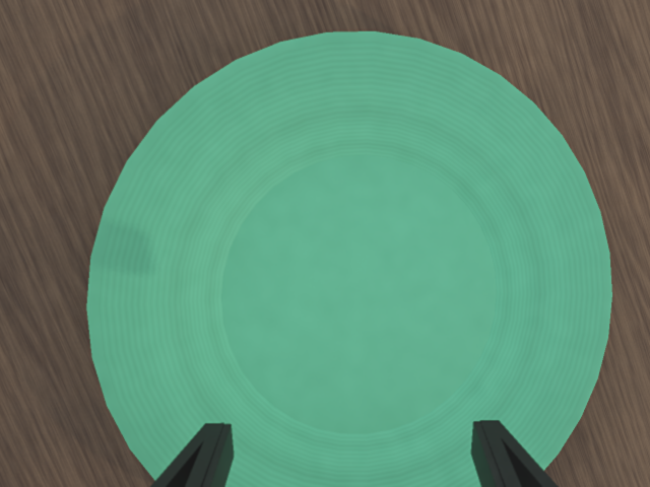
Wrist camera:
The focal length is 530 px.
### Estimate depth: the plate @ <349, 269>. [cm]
18.2 cm

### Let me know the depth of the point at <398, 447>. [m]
0.183 m

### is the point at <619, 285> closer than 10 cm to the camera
Nope

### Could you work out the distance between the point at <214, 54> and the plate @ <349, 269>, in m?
0.085 m

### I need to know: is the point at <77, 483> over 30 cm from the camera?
Nope

